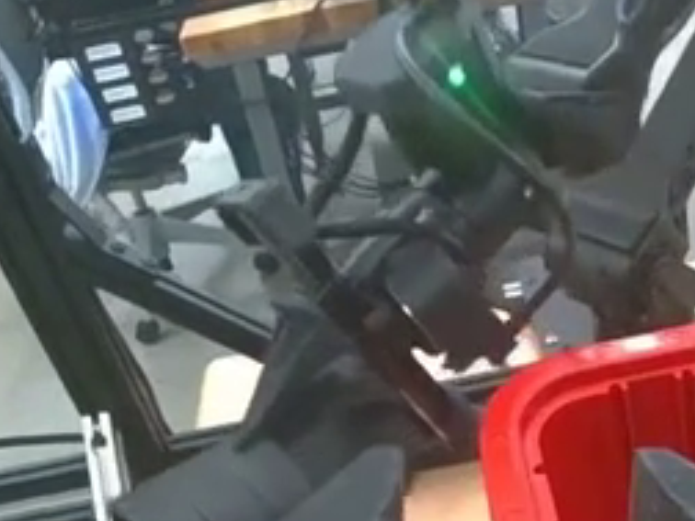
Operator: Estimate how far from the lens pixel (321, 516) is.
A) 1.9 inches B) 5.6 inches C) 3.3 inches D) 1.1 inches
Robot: C)
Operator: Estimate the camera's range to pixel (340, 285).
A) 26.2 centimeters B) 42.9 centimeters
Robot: B)
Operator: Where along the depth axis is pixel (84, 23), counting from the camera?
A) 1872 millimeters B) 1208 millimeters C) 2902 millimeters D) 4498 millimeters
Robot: A)
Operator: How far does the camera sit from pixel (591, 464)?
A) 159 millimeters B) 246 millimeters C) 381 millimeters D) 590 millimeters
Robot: C)
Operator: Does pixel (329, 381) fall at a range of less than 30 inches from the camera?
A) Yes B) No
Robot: A)
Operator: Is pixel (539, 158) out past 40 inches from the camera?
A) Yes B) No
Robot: B)
